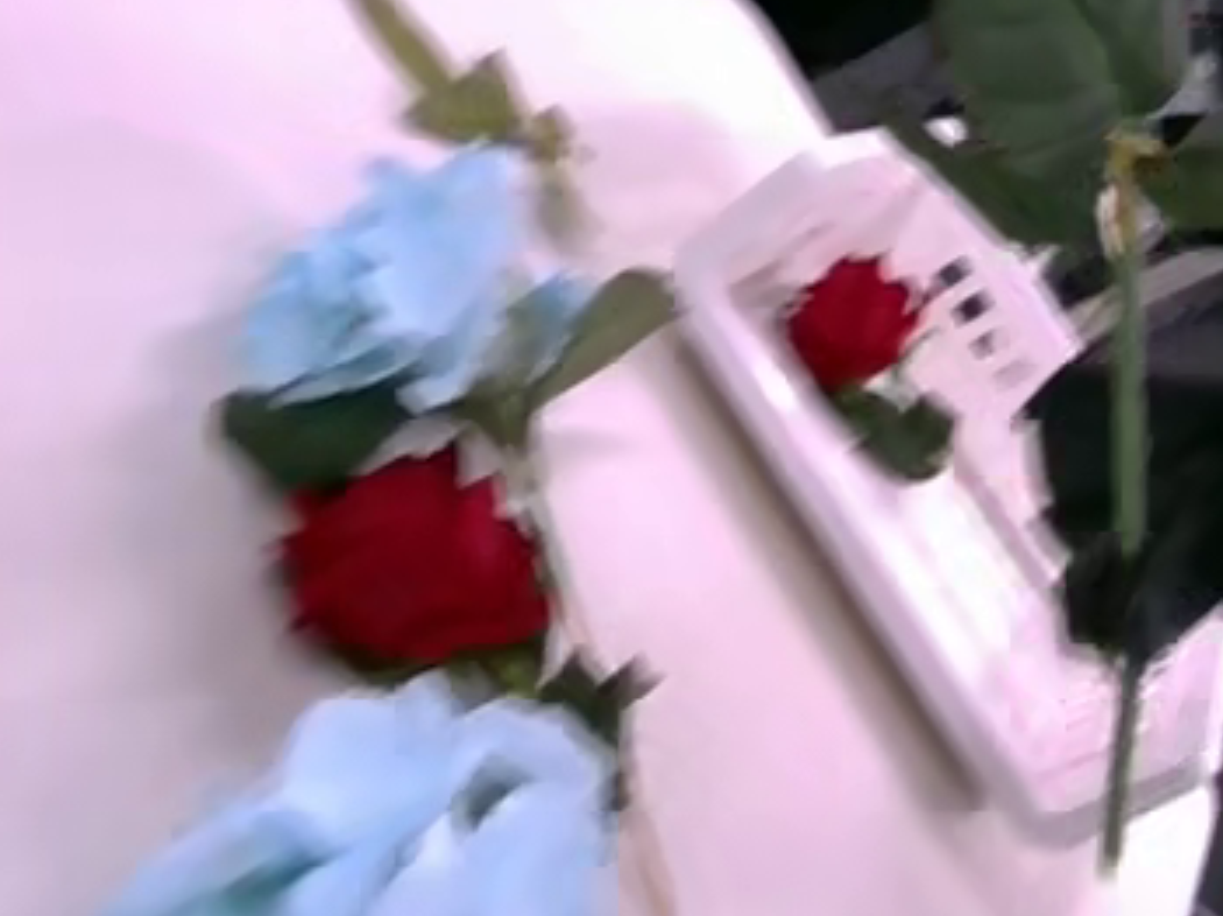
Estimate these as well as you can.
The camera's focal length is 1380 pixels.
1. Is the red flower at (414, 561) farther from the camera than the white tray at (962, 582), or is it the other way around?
the white tray
